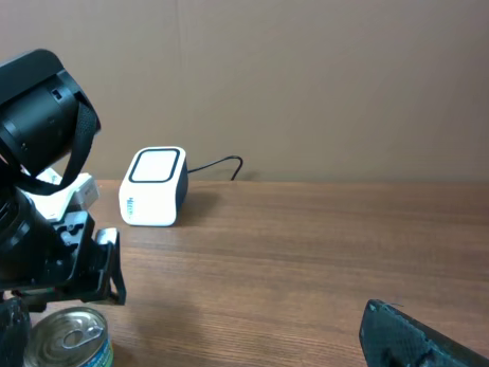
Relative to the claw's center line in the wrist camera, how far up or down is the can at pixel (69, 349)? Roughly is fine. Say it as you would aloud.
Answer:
Down one hundred seventy-one millimetres
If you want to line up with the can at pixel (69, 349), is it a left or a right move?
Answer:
Left
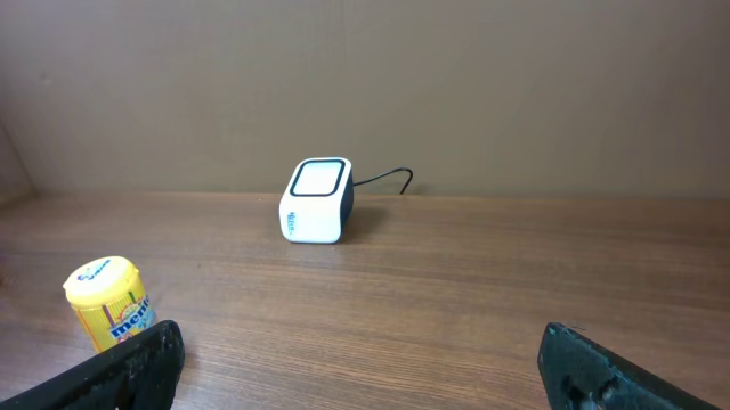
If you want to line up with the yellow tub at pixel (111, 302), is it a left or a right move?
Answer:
Left
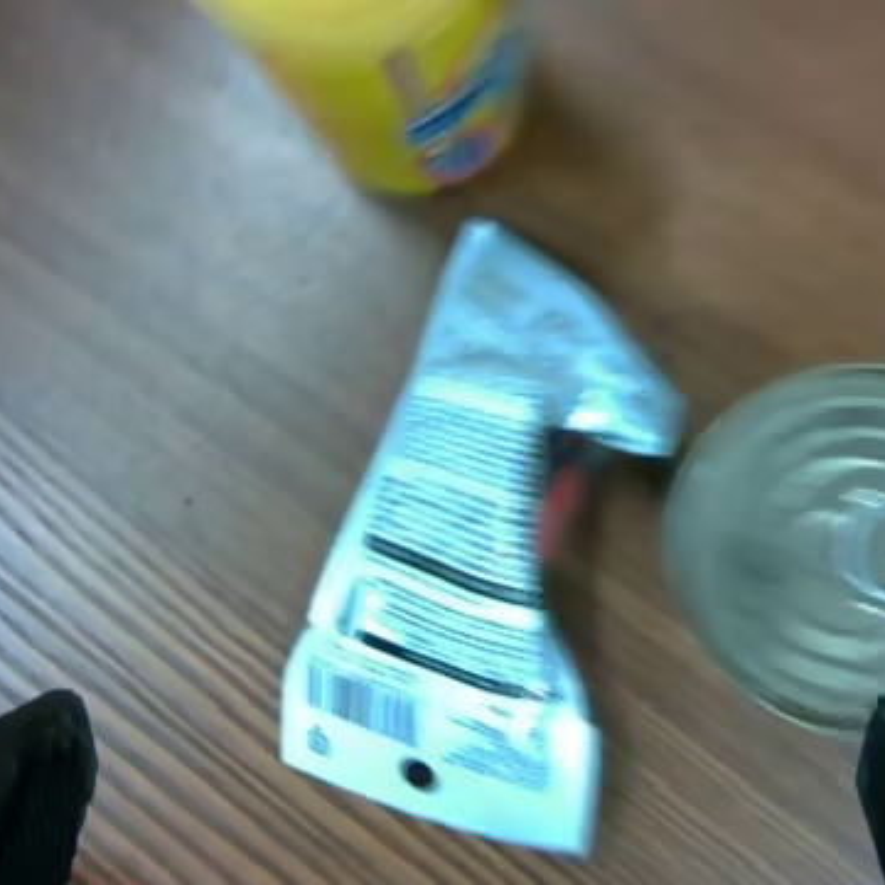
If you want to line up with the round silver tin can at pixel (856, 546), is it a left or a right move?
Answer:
Right
